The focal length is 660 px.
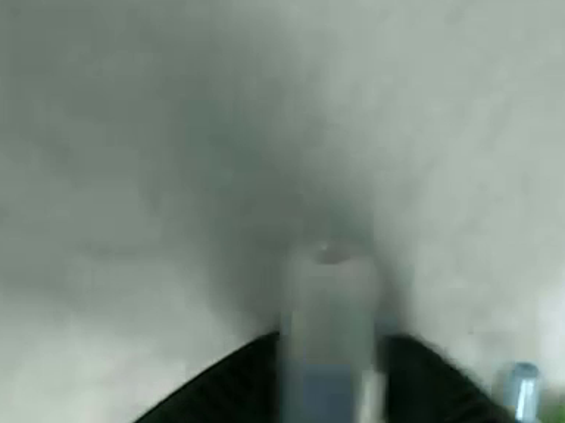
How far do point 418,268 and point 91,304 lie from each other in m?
0.06

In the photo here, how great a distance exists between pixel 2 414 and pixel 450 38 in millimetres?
113

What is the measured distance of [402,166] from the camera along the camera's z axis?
0.12 meters

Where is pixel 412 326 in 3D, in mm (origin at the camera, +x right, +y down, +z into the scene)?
(26, 23, 128)

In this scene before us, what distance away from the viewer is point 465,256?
0.12 meters

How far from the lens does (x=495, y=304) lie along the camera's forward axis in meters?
0.12

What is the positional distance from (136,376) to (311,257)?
44mm

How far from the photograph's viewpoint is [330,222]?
12.0cm

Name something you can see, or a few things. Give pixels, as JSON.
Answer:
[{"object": "pale stick", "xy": [327, 297]}]

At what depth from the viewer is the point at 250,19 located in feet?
0.35

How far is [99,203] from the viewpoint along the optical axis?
0.12 m

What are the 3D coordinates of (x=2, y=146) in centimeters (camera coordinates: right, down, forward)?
(-4.6, -1.1, 11.6)

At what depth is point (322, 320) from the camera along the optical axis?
4.90 inches

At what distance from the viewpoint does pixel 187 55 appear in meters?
0.11
